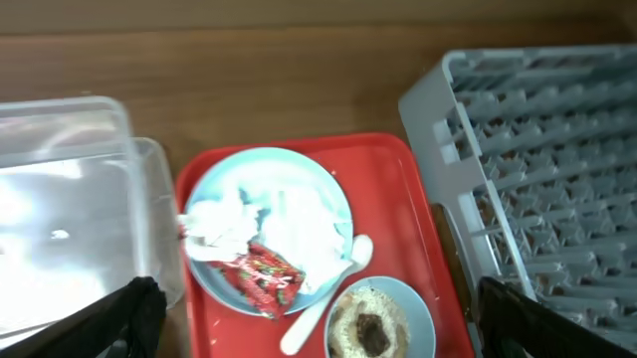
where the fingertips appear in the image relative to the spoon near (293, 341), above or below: Above
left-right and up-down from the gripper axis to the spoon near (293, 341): Left 2.7cm / down 23.1cm
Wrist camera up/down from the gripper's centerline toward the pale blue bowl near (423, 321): Down
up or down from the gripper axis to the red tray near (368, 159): Down
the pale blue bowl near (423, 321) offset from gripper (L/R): Right 11.2cm
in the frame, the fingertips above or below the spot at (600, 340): Above
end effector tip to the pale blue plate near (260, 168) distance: 29.4cm
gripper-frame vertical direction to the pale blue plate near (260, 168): Down
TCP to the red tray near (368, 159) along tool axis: 32.8cm
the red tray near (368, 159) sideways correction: Right 6.6cm
